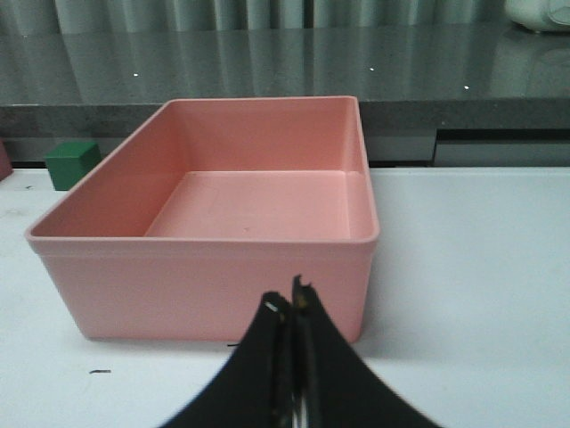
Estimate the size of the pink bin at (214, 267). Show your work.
Real span ~ 23.9 cm
Edge pixels: (40, 219), (378, 219)
Span in pixels = 378 - 40 = 338 px
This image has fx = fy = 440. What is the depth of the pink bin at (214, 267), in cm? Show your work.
Distance = focal length * real span / span in pixels = 440 * 23.9 / 338 = 31.1 cm
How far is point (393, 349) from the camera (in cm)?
32.9
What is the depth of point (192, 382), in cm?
31.3
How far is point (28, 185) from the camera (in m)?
0.601
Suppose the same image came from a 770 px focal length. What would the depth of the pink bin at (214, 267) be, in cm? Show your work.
Distance = focal length * real span / span in pixels = 770 * 23.9 / 338 = 54.4 cm
